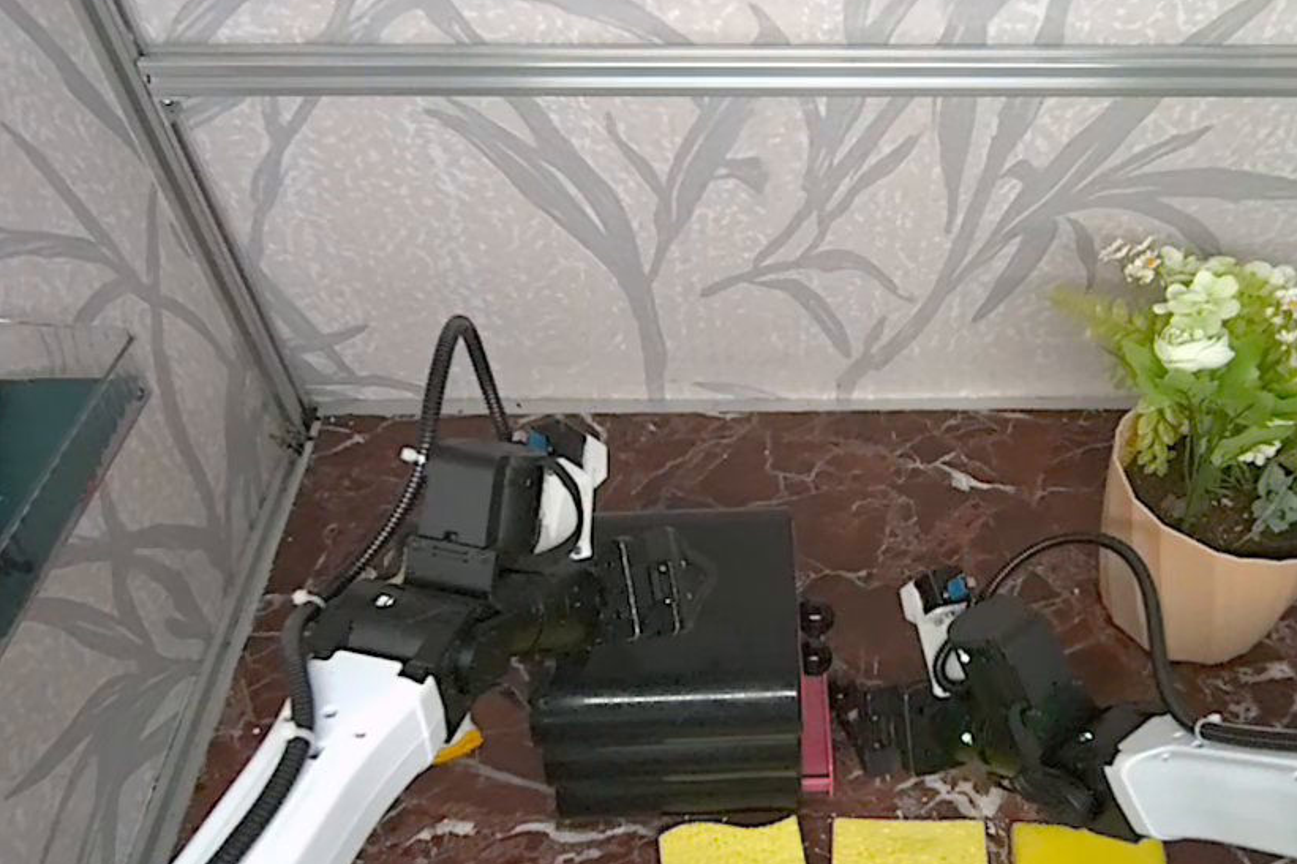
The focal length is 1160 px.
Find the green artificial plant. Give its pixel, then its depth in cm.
(1209, 354), 85.2 cm
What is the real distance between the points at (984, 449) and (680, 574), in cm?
55.1
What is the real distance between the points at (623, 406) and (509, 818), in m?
0.481
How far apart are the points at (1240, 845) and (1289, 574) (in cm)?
34.9
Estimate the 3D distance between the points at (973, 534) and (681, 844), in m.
0.420
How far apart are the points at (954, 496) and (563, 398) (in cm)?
43.7
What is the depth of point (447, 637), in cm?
56.3
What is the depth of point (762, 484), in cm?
117.4
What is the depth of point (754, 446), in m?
1.206
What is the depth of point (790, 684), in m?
0.814
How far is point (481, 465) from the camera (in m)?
0.619
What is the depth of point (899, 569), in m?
1.101
